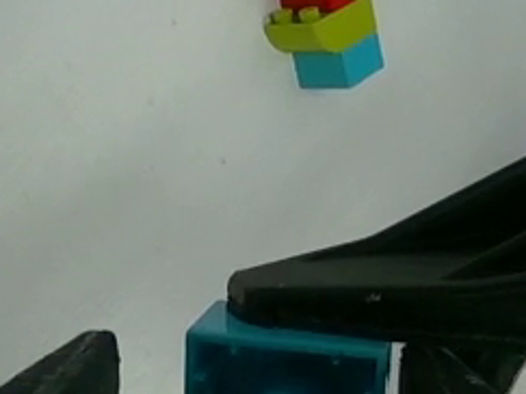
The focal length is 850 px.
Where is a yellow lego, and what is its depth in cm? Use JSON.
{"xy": [304, 31], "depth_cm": 39.3}
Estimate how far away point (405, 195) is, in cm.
51.8
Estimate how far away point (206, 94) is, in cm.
38.0
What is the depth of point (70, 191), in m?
0.332
